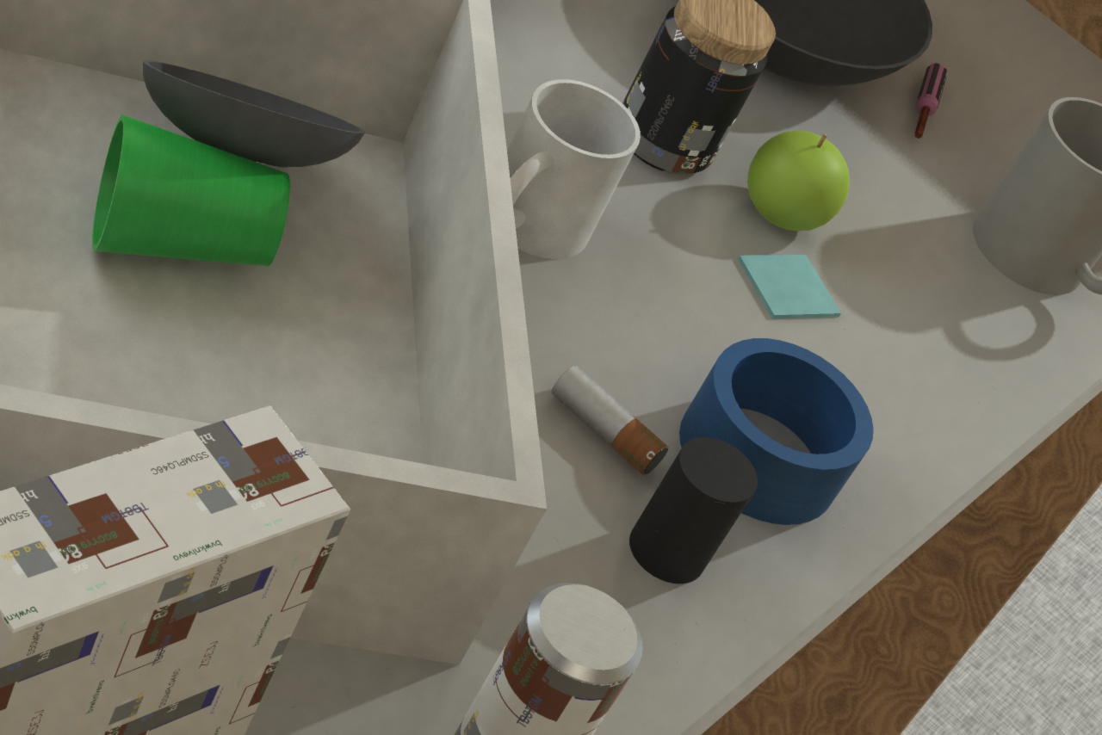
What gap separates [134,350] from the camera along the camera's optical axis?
3.811 feet

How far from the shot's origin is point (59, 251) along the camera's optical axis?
46.91 inches

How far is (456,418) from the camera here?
3.735 feet

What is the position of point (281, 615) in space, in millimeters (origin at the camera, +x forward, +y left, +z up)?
(881, 105, -97)

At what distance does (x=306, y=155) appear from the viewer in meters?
1.202

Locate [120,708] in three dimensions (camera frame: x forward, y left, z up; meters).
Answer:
(0.851, 0.162, -0.129)

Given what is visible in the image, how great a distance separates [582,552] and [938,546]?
0.914m

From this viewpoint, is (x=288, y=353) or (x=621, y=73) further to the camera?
(x=621, y=73)

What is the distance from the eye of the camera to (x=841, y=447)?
1.272 m

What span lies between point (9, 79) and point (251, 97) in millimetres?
135

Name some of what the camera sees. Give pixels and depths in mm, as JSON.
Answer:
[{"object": "bowl", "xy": [247, 120], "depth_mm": 1174}, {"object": "mug", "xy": [564, 173], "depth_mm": 1296}]

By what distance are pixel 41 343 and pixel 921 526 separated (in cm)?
50.6

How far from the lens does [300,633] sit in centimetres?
107.2

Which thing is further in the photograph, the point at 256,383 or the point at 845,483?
the point at 845,483

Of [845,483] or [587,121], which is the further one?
[587,121]

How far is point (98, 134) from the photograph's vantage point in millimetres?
1267

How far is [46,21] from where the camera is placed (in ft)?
4.188

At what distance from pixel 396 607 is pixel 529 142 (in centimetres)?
34.4
